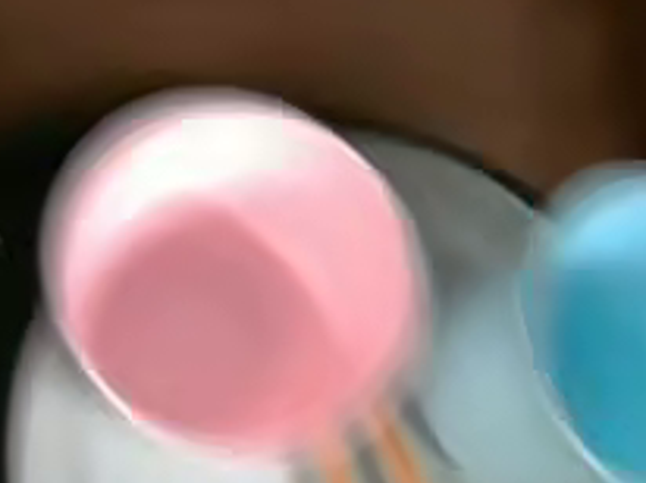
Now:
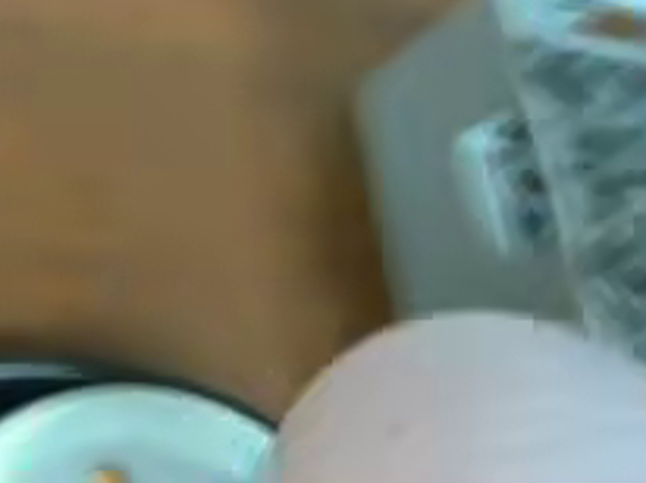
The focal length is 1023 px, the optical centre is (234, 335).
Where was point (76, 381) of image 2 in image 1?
hidden
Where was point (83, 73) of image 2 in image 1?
out of view
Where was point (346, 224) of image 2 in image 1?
out of view
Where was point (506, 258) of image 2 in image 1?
out of view
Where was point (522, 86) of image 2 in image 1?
out of view
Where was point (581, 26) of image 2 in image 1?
out of view
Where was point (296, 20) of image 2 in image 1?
out of view
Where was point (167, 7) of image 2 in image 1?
out of view
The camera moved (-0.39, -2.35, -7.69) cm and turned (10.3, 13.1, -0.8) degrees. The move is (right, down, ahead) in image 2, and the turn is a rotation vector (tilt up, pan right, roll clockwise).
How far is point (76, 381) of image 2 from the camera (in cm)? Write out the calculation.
Same point in image 1: hidden, so can't triangulate
Estimated depth ~ 37.2 cm
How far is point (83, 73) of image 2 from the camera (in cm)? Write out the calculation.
Same point in image 1: out of view, so can't triangulate
Estimated depth ~ 44.6 cm
